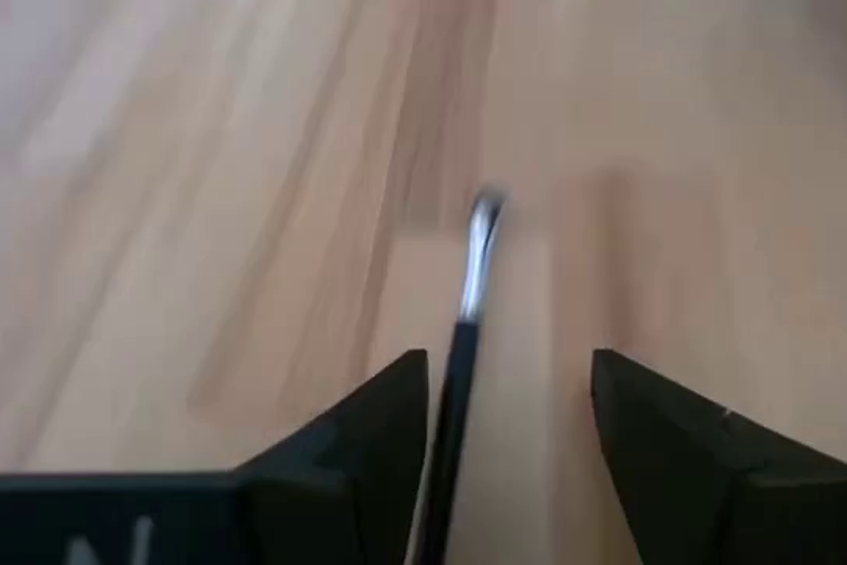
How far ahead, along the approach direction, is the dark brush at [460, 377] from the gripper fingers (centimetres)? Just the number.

0.6

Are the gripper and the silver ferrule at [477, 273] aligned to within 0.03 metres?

Yes.

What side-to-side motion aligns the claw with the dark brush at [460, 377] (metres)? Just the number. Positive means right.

-0.012

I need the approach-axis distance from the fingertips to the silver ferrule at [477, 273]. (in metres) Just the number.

0.027

